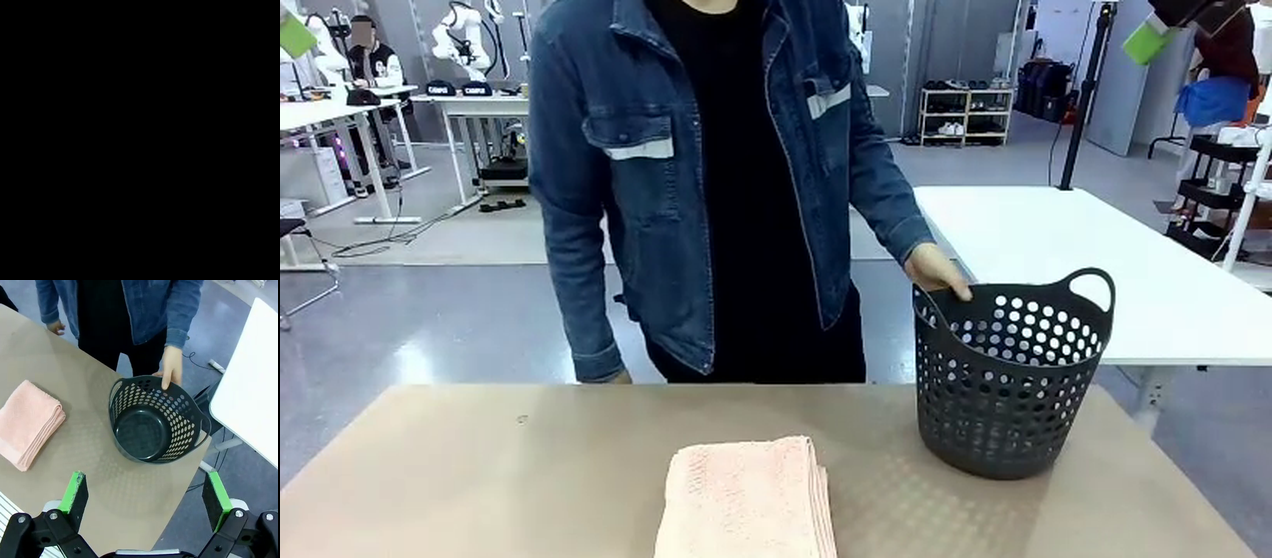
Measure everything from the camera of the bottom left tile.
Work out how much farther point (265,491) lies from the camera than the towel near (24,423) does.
about 1109 mm
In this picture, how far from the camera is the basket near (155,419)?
about 746 mm
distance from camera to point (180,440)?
about 633 mm
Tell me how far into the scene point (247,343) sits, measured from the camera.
about 1019 mm
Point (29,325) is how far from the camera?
about 776 mm
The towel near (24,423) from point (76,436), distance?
about 179 mm
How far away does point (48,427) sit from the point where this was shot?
about 627 mm
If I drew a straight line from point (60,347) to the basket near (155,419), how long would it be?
about 473 mm
